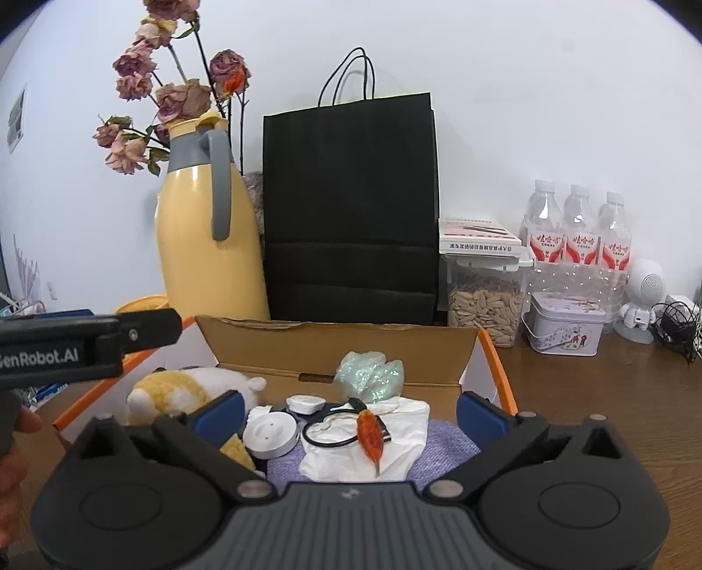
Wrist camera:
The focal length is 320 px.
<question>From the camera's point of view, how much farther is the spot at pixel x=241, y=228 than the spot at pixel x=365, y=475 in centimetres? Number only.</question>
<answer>21.2</answer>
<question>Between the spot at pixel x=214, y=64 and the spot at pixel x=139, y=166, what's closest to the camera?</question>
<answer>spot at pixel x=214, y=64</answer>
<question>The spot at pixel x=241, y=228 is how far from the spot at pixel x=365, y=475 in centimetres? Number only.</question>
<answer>31.7</answer>
